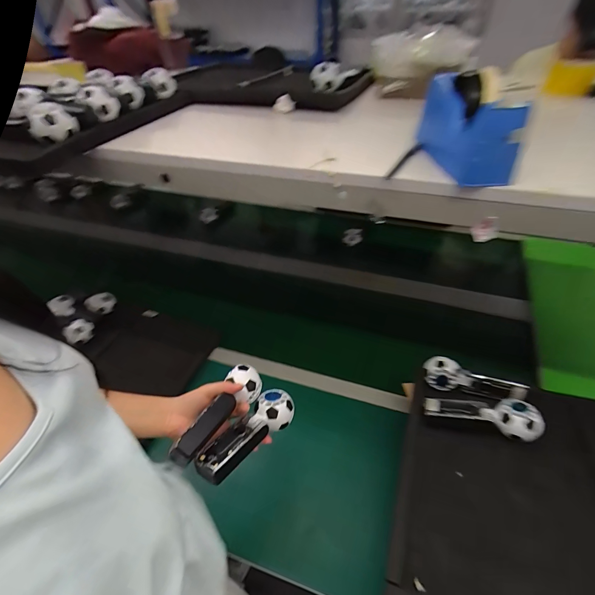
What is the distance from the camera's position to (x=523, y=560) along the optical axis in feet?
1.352

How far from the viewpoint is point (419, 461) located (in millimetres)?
550

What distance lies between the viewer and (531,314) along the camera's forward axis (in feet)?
3.281

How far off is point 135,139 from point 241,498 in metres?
0.678

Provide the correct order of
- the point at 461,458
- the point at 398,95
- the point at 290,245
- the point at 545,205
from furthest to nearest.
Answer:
the point at 290,245 → the point at 398,95 → the point at 461,458 → the point at 545,205

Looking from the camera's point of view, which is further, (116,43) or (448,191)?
(116,43)

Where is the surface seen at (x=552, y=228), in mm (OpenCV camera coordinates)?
(351, -94, 450)

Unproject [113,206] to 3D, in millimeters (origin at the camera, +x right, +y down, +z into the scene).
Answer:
(-915, -453, 1626)

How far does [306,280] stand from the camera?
1183 mm

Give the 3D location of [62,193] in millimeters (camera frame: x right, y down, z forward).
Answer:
(-1245, -553, 1736)

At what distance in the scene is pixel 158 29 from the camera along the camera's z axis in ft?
3.620

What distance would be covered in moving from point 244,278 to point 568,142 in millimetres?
998

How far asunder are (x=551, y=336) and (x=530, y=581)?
2.393ft

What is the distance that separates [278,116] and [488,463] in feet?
2.605

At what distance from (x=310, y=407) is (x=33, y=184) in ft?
6.403

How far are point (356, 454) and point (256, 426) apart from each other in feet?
0.836

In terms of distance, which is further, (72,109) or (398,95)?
(398,95)

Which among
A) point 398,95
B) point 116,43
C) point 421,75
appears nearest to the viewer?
point 421,75

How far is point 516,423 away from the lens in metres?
0.538

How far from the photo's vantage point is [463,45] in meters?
0.770

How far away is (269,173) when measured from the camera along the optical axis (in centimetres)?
51.5

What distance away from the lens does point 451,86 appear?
0.485m

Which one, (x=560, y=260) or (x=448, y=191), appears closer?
(x=448, y=191)
